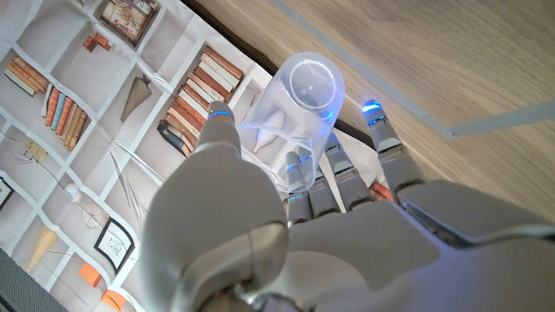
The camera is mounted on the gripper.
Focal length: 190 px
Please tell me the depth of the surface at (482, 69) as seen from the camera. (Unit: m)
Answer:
Depth: 0.167 m.
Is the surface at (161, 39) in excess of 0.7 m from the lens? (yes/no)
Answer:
No.
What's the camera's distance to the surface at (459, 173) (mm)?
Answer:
322 mm or so.
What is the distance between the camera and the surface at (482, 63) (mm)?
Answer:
163 mm.
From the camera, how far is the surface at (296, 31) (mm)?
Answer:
About 314 mm.
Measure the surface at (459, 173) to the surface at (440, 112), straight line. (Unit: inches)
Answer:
5.9 in or so.
